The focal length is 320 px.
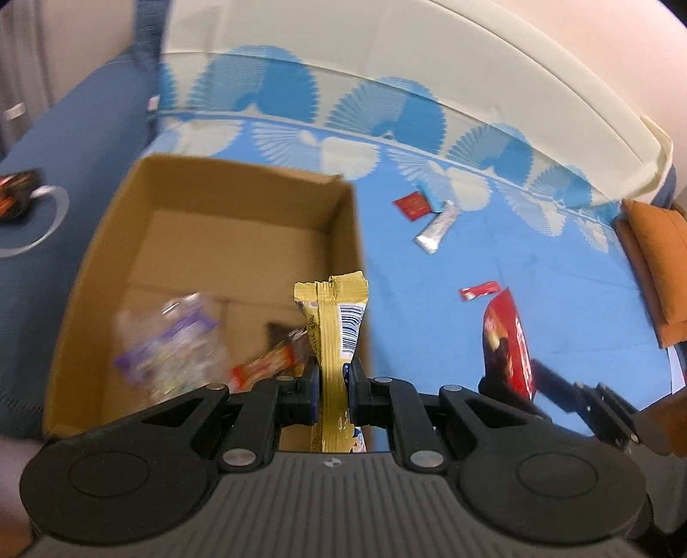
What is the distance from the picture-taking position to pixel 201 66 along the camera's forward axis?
46.4cm

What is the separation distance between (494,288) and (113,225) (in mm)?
596

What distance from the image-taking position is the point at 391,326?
44.3 centimetres

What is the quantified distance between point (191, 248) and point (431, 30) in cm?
59.8

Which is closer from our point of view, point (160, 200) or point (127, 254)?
point (127, 254)

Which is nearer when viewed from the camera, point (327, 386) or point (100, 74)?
point (327, 386)

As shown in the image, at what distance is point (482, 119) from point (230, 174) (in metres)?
0.588

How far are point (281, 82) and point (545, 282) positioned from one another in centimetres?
68.6

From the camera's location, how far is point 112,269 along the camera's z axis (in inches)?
11.60

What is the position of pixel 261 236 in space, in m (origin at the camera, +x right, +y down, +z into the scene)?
(-0.103, -0.071, 0.437)

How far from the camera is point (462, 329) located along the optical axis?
1.555 ft

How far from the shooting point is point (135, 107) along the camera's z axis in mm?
409

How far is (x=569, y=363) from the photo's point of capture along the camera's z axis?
492 millimetres

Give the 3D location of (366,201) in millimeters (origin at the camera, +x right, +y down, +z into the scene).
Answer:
(55, -155, 564)

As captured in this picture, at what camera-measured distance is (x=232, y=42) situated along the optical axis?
444mm

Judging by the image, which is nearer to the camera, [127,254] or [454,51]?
[127,254]

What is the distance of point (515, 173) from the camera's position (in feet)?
2.383

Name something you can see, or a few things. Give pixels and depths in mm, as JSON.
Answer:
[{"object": "yellow snack bar", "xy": [335, 343], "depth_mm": 142}, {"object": "cardboard box", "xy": [129, 239], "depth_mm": 336}]
